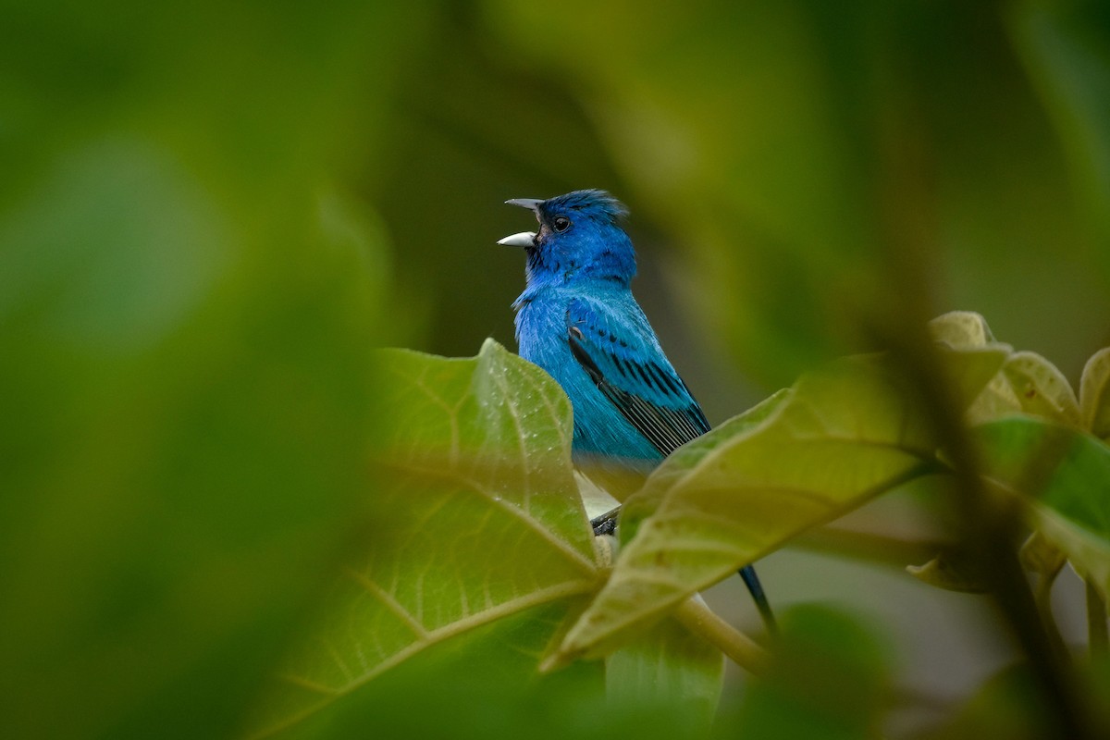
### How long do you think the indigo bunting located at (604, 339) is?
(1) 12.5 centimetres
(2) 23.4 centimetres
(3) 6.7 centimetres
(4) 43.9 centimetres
(1) 12.5 centimetres

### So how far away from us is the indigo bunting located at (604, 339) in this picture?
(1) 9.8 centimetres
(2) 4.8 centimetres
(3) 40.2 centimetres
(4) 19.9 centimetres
(3) 40.2 centimetres

